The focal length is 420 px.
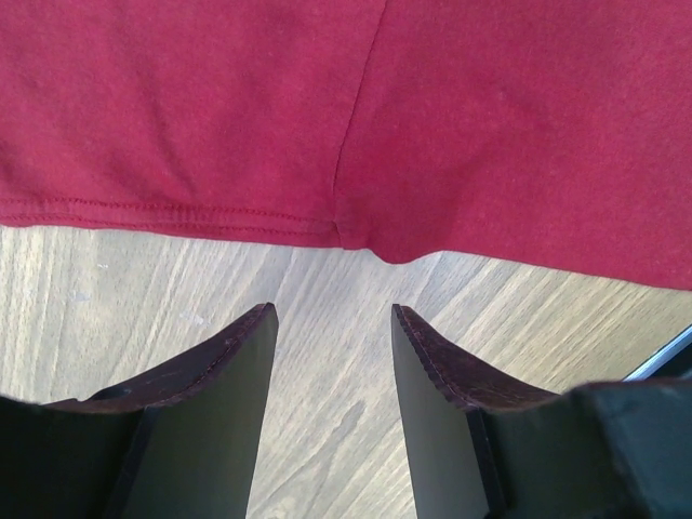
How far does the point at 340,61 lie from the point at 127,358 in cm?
19.1

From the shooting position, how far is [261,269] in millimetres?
195

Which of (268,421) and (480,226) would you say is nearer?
(480,226)

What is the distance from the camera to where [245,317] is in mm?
128

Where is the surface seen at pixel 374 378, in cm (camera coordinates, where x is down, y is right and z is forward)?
(5.9, 1.3, 22.2)

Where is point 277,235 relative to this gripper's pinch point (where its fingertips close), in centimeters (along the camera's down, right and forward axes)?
(-2.9, -2.5, 3.2)

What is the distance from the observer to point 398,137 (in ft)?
0.524

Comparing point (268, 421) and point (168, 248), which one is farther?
point (268, 421)

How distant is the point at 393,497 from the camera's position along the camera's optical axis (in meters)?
0.271

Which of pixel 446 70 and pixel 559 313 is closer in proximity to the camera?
pixel 446 70

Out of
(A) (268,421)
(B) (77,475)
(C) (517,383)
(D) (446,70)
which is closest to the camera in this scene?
(B) (77,475)

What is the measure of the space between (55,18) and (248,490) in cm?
16.8

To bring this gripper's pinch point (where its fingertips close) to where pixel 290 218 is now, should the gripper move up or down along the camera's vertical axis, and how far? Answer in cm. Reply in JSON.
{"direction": "up", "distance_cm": 3.6}

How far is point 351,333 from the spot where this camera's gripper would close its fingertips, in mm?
61

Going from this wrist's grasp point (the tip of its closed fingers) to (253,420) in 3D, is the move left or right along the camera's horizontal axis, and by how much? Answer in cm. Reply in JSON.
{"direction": "left", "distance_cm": 2.1}

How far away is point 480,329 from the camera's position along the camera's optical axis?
200 mm

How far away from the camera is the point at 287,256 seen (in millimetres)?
191

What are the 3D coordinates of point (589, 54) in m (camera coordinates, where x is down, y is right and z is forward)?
(-0.071, 0.081, 0.140)

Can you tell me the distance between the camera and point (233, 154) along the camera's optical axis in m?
0.167

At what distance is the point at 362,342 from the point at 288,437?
87 mm

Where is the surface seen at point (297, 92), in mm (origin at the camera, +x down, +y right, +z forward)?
(-63, -19, 154)

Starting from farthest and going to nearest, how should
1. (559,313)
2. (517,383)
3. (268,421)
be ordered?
(268,421), (559,313), (517,383)

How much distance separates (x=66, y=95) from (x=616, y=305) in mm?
242

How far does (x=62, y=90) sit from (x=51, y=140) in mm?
22

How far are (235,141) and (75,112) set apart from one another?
2.42 inches

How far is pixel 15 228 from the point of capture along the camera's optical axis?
0.197 metres

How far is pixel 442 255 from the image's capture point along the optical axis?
0.600 ft
